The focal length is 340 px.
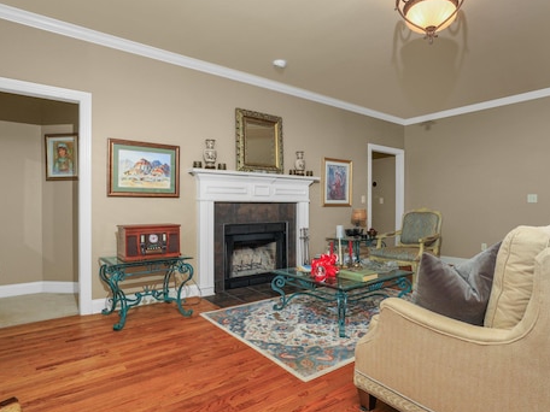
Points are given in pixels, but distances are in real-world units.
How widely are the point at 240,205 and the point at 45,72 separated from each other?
221cm

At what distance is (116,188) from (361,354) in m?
2.86

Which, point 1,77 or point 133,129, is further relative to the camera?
point 133,129

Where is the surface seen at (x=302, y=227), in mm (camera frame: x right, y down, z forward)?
(394, 295, 4668)

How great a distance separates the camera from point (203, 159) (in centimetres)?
398

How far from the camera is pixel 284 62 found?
3.81 m

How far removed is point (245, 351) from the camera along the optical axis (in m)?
2.43

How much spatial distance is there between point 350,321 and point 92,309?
2.44 m

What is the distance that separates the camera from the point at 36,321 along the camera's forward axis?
10.7 feet

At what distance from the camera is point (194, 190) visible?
395 centimetres

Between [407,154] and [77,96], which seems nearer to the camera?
[77,96]

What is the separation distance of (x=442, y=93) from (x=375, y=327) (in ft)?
13.7

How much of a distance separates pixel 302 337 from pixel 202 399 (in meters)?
0.95

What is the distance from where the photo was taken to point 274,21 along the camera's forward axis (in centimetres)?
303

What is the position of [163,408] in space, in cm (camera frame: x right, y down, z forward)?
(-57, 106, 181)

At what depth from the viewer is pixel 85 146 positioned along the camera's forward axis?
3.36m

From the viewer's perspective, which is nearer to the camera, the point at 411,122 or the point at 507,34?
the point at 507,34

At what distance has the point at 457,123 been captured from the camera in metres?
5.41

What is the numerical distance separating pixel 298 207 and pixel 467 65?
2.67 meters

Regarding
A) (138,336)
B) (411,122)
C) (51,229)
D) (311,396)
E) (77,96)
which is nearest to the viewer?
(311,396)

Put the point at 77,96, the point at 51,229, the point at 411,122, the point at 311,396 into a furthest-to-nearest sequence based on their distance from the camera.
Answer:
the point at 411,122
the point at 51,229
the point at 77,96
the point at 311,396

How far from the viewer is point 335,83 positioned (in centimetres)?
440

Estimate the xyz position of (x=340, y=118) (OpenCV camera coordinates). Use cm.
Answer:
(105, -137, 523)
